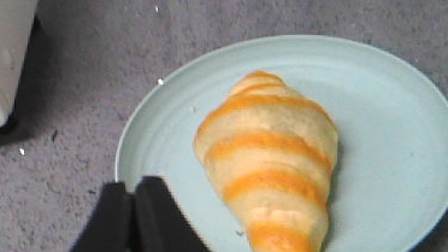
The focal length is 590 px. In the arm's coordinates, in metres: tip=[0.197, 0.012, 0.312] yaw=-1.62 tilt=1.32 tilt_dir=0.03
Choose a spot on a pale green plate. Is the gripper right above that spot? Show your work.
Pale green plate: at (404, 148)
Going straight down, the gripper lands: below the image
Error right in the image ≈ 0.105 m
Error up in the image ≈ 0.175 m
Image right, in the arm's axes = (cos(yaw), sin(yaw)) = (cos(-1.62), sin(-1.62)) = (-0.049, -0.999)
Image up, in the arm's axes = (-sin(yaw), cos(yaw)) = (0.999, -0.049)
Move = error right × image right + error up × image up = 0.105 × (-0.049, -0.999) + 0.175 × (0.999, -0.049) = (0.170, -0.113) m
New position = tip + move = (0.197, 0.012) + (0.170, -0.113) = (0.367, -0.101) m
Length of the move = √(0.170² + (-0.113)²) = 0.204 m
Lined up (within 0.02 m)? 0.204 ≥ 0.02, so no
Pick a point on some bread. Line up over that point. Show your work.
Bread: at (266, 170)
Going straight down, the gripper lands: below the image
Error right in the image ≈ 0.025 m
Error up in the image ≈ 0.146 m
Image right, in the arm's axes = (cos(yaw), sin(yaw)) = (cos(-1.62), sin(-1.62)) = (-0.049, -0.999)
Image up, in the arm's axes = (-sin(yaw), cos(yaw)) = (0.999, -0.049)
Move = error right × image right + error up × image up = 0.025 × (-0.049, -0.999) + 0.146 × (0.999, -0.049) = (0.145, -0.032) m
New position = tip + move = (0.197, 0.012) + (0.145, -0.032) = (0.342, -0.020) m
Length of the move = √(0.145² + (-0.032)²) = 0.148 m
Lined up already (within 0.02 m)? 0.148 ≥ 0.02, so no
